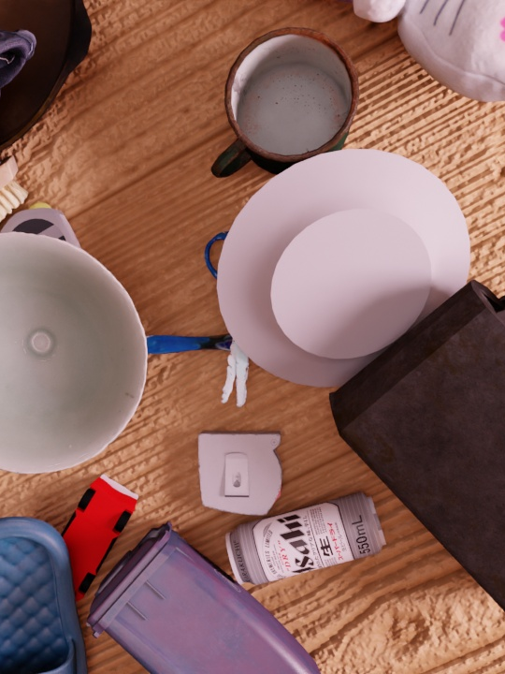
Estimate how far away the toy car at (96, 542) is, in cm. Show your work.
Edge pixels: (137, 495), (76, 599)
Physical size ≈ 9.1 cm
Apparent size = √((137 - 76)² + (599 - 495)²) = 121 px
Focal length ≈ 860 px
Depth = focal length × physical size / apparent size = 860 × 9.1 / 121 = 64.7 cm
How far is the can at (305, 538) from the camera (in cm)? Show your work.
Edge pixels: (229, 559), (379, 519)
Physical size ≈ 11.0 cm
Apparent size = √((379 - 229)² + (559 - 519)²) = 155 px
Depth = focal length × physical size / apparent size = 860 × 11.0 / 155 = 61.0 cm
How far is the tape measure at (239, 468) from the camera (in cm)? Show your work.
Edge pixels: (198, 473), (282, 473)
Physical size ≈ 6.1 cm
Apparent size = 282 - 198 = 84 px
Depth = focal length × physical size / apparent size = 860 × 6.1 / 84 = 62.5 cm
